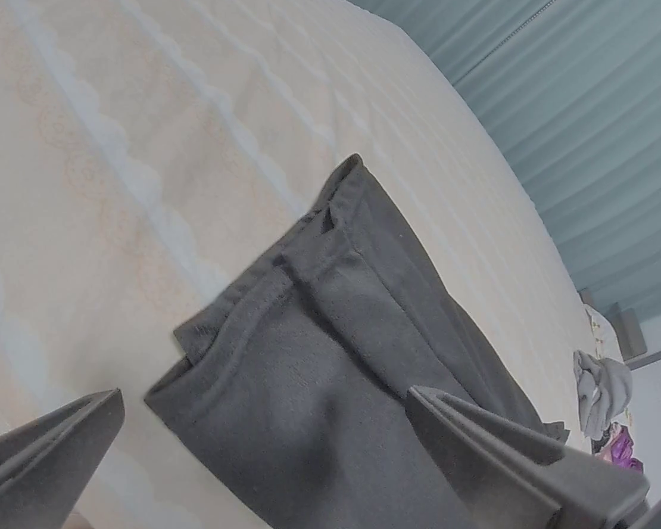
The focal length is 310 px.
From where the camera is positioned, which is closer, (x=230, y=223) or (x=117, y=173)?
(x=117, y=173)

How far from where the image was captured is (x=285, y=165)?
0.613ft

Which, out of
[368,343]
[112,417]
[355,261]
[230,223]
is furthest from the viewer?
[355,261]

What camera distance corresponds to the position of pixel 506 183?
819 mm

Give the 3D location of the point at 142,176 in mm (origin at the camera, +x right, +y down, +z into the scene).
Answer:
(-82, -39, 117)

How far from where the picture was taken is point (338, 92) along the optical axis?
0.954ft

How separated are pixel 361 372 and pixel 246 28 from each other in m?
0.30

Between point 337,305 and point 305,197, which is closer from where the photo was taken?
point 337,305

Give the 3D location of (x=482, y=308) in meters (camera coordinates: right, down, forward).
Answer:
(0.160, 0.046, 0.317)

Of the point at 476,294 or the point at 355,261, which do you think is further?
the point at 476,294

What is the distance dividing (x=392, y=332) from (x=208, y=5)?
0.31 meters

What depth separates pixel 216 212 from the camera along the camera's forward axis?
139 millimetres

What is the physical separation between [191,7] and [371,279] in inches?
10.43

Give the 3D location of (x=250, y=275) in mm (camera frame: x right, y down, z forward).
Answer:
(-36, 5, 138)

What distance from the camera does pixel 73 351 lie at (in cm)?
8.0

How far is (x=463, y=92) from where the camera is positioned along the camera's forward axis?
1.37 m

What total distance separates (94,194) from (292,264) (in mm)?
97

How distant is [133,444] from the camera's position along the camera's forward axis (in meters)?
0.08

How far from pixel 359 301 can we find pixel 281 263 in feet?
0.16

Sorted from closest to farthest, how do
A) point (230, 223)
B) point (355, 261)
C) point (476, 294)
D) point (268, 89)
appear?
point (230, 223), point (355, 261), point (268, 89), point (476, 294)

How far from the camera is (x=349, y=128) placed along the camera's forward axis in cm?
26.7

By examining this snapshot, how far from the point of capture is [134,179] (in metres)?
0.11

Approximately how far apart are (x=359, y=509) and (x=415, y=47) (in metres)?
1.35
